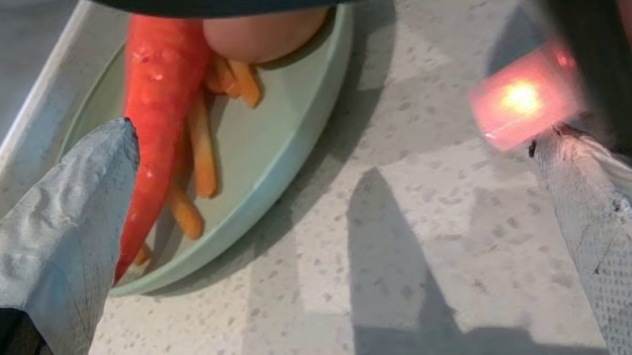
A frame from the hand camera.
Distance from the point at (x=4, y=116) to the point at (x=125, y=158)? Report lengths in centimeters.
28.3 cm
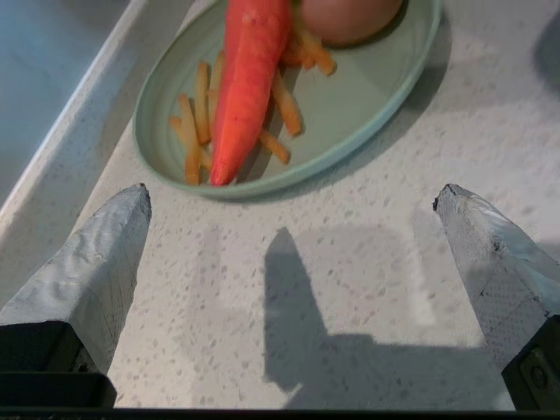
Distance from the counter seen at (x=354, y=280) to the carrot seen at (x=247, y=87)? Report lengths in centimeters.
11.8 cm
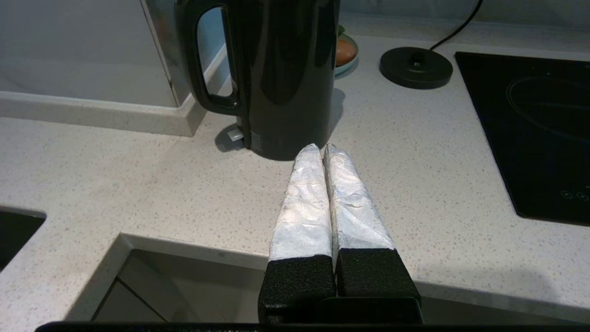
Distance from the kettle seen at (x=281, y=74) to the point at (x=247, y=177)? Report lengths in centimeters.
15.1 cm
